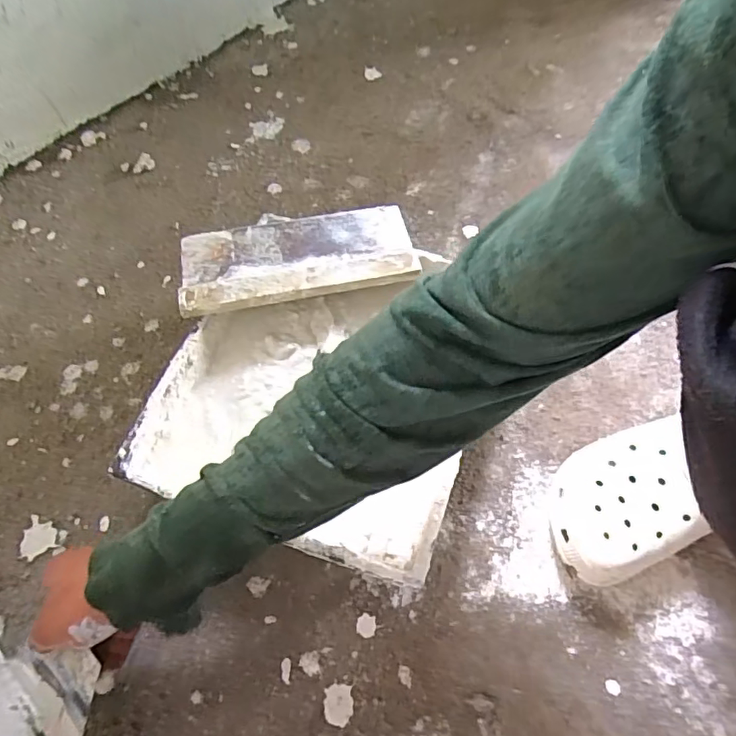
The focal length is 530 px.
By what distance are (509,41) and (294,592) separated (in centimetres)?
91.7

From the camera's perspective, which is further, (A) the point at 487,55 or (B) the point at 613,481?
(A) the point at 487,55

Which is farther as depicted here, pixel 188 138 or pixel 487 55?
pixel 487 55

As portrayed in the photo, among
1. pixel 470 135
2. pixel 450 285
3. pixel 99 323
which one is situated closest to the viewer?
pixel 450 285

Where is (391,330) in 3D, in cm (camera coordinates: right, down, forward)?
(1.4, -2.2, 30.9)

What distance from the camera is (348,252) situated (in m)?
0.567

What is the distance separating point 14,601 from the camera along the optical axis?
476 mm

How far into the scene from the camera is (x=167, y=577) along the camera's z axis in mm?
344

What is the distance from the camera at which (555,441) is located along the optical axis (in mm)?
540

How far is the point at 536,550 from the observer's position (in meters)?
0.488

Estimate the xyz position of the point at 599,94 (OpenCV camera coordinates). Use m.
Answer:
(0.358, -0.422, 0.811)

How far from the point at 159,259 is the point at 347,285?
11.01 inches

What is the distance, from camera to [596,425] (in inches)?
21.59

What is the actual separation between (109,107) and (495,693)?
2.939 feet

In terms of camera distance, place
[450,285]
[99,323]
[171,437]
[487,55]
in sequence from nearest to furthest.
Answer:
1. [450,285]
2. [171,437]
3. [99,323]
4. [487,55]

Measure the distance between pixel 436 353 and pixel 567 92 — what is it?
2.367 feet

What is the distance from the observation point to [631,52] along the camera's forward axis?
0.873 meters

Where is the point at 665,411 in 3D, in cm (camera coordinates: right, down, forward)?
(31.3, 4.6, 55.3)

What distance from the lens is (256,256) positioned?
0.564 metres

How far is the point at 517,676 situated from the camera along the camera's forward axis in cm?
43.9

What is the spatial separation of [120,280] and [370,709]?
54.6 cm

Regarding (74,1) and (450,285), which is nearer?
(450,285)

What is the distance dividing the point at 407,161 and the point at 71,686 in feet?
2.297
